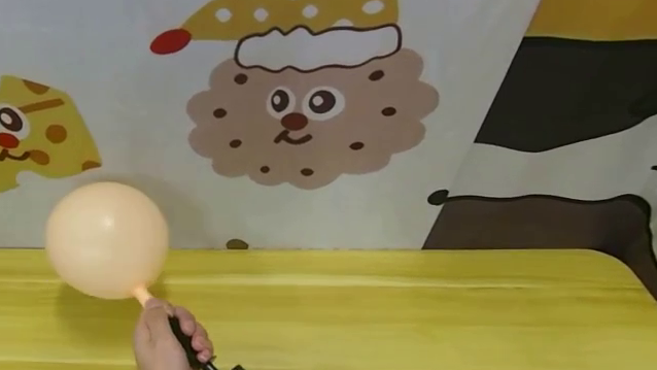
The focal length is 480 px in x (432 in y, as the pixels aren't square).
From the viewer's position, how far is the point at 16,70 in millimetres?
431

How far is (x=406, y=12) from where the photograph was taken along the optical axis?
477mm

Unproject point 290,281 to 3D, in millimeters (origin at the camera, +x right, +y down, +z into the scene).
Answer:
(-54, 151, 696)

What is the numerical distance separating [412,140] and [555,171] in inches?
7.69

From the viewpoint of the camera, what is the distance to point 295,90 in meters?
0.522

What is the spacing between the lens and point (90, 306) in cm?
57.7

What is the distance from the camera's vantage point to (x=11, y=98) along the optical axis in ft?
1.508

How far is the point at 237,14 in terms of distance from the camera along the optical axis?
0.439m

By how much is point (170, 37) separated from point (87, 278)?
29.3cm

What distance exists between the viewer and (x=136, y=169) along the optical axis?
0.565m

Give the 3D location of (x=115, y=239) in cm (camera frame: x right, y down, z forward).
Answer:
(-22.2, 6.5, 47.6)

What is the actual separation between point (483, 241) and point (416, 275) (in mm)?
111

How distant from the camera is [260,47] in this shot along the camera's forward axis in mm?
469

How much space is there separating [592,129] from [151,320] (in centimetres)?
52.7

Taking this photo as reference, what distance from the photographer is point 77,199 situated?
47.8 centimetres

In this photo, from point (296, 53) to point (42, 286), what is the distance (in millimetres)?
471

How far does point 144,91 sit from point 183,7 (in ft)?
0.355

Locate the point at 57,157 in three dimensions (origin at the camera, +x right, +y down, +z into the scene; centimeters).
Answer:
(-32.4, -3.8, 52.8)
